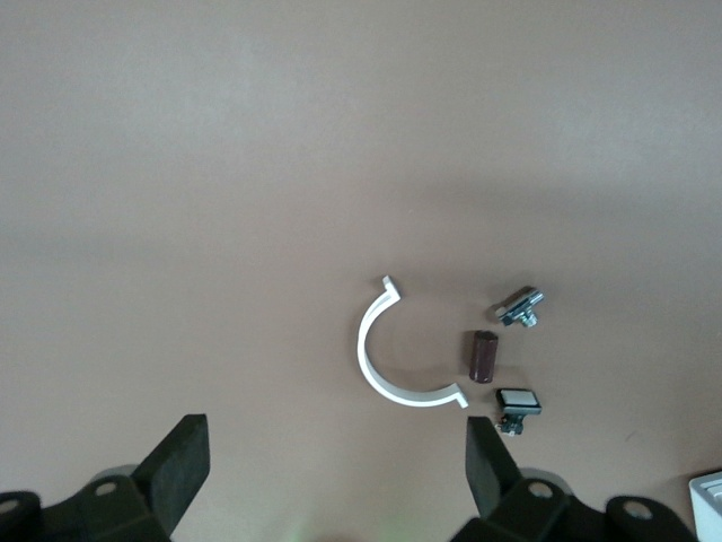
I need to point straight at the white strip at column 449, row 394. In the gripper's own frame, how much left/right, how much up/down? right 12 centimeters, down 13 centimeters
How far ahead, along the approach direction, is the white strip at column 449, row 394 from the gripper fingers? roughly 39 centimeters
